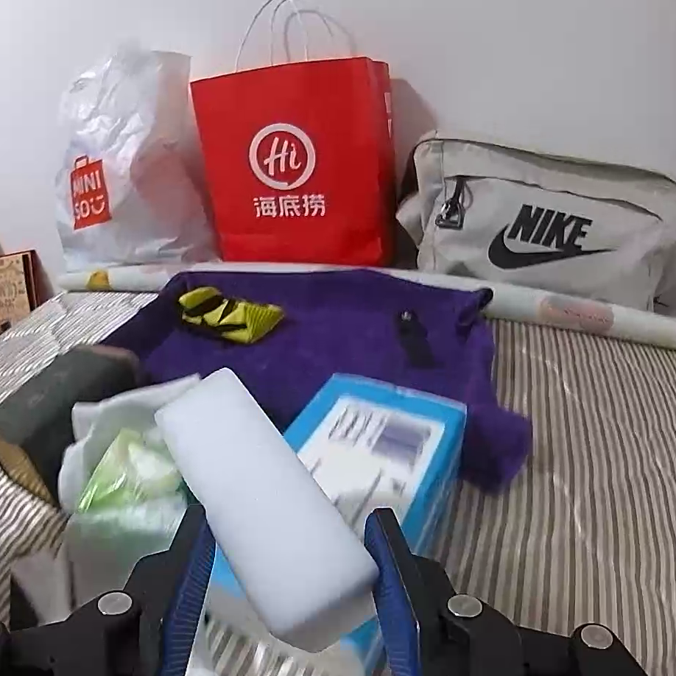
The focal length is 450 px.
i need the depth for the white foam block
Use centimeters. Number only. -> 9.7
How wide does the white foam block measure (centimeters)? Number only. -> 2.9
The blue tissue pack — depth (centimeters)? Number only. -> 23.0
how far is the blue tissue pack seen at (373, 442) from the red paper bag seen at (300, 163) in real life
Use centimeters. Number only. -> 39.8
